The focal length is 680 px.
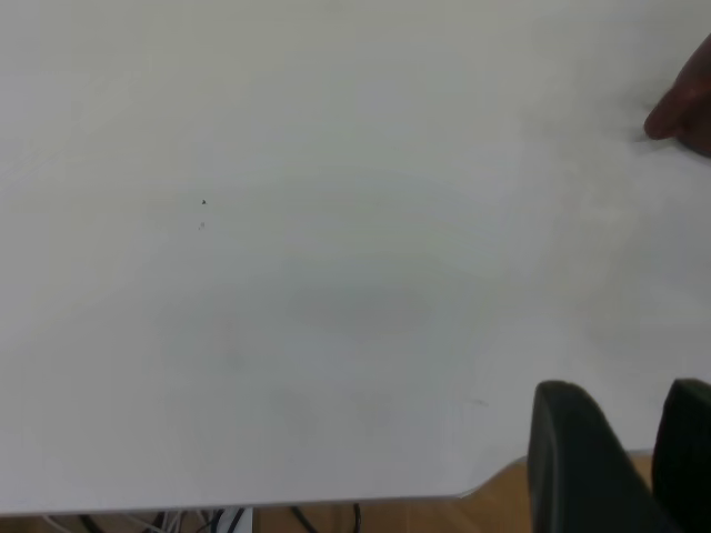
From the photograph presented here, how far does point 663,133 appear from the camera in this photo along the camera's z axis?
1.808ft

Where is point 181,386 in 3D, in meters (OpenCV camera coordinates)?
(-0.130, 0.081, 0.488)

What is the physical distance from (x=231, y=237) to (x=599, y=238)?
0.953 feet

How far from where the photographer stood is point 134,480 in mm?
460

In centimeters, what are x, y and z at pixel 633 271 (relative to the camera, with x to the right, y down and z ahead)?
(20.7, -0.2, 52.5)

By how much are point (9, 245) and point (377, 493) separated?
0.344 metres

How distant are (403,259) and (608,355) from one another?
0.543ft

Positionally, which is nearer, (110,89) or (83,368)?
(83,368)

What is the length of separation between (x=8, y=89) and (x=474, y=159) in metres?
0.417

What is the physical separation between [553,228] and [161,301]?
0.311 m

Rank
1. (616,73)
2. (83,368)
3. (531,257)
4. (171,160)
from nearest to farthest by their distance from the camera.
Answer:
1. (83,368)
2. (531,257)
3. (171,160)
4. (616,73)

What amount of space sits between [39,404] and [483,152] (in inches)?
15.51

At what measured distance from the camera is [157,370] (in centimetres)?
49.4

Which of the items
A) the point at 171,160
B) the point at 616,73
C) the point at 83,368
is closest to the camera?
the point at 83,368

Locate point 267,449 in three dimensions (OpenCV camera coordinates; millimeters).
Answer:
(-66, 120, 468)

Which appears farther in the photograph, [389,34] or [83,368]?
[389,34]

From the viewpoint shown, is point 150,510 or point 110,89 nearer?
point 150,510

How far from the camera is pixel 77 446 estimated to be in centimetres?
47.1

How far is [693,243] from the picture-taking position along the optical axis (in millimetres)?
535

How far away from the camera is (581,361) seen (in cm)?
49.4

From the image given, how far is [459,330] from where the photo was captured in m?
0.505

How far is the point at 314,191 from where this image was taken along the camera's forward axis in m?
0.561

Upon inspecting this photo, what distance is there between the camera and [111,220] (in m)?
0.550
